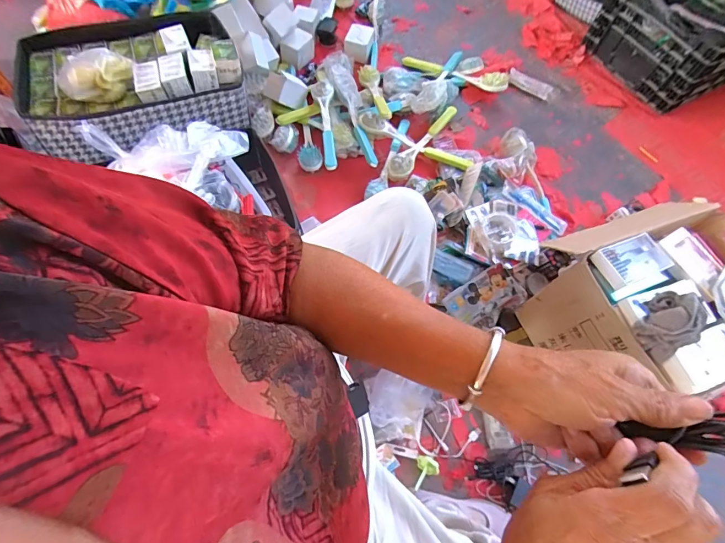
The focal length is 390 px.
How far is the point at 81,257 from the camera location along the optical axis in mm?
162

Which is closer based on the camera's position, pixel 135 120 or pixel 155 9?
pixel 135 120

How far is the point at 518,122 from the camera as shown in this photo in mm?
1264

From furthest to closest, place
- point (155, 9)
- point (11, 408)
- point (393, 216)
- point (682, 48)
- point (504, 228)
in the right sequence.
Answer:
point (682, 48), point (155, 9), point (504, 228), point (393, 216), point (11, 408)

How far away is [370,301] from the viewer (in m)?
0.28

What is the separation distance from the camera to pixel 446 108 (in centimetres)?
120.9

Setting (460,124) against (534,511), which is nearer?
(534,511)

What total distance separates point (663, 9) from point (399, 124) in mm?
892

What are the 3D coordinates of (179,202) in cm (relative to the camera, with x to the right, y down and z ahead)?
(-12.0, -4.5, 25.2)

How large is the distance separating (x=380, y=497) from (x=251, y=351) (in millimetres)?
338

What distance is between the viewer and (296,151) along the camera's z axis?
1138 mm

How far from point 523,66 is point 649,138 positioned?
482 millimetres

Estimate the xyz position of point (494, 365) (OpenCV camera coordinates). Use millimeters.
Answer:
(84, 60, 247)

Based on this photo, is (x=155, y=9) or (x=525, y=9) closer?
(x=155, y=9)

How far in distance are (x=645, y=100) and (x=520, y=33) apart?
50.5cm

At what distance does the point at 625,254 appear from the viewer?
2.473ft

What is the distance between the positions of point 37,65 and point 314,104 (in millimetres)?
652

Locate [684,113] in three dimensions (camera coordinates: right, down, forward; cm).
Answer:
(108.3, -53.1, 132.3)

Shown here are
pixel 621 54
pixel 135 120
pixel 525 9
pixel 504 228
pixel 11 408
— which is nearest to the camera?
pixel 11 408

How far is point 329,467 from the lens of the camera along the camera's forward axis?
0.29 metres

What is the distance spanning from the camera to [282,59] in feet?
4.13

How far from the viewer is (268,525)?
0.23 m

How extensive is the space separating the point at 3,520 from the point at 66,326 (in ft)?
0.21
